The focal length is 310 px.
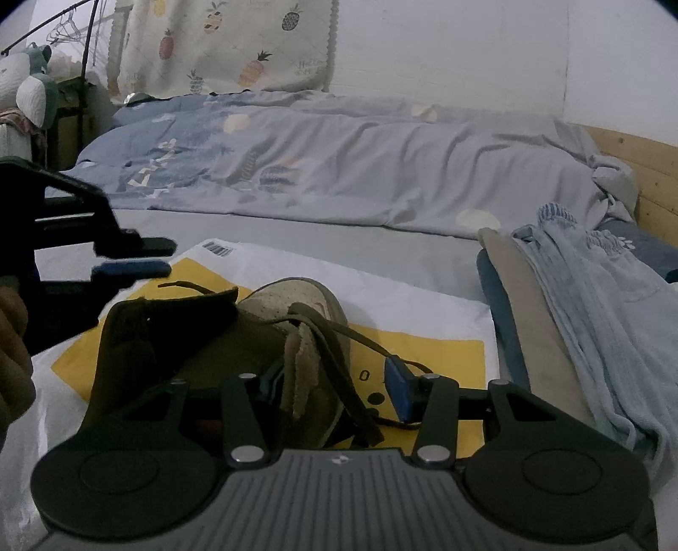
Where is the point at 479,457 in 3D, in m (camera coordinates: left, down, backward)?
(-0.028, 0.034, -0.052)

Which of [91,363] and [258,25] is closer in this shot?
[91,363]

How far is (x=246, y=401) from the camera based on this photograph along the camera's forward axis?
77 millimetres

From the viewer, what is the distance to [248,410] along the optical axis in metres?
0.07

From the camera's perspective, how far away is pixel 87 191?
0.13 metres

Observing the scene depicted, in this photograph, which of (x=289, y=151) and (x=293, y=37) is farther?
(x=293, y=37)

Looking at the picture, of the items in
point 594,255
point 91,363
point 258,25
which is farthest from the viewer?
point 258,25

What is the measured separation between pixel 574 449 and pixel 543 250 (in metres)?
0.32

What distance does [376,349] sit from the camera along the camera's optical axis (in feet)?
0.84

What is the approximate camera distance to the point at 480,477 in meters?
0.05

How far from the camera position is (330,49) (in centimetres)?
101.0

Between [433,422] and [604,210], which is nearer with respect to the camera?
[433,422]

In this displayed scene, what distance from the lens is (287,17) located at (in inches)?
36.49

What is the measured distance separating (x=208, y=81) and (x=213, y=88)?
0.05m

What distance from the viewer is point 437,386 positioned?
0.09 metres

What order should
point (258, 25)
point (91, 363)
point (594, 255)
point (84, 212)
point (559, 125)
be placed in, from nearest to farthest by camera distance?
1. point (84, 212)
2. point (91, 363)
3. point (594, 255)
4. point (559, 125)
5. point (258, 25)

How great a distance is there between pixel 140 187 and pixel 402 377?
2.594ft

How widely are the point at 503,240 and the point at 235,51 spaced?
1.29 metres

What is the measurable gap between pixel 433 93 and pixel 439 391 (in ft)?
4.33

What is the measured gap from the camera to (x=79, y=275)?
30.8cm

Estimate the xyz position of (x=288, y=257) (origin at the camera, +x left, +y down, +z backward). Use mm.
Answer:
(60, -35, -370)

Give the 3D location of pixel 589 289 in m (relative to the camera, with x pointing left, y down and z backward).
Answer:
(-0.228, 0.002, -0.224)

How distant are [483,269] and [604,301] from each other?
0.560 feet
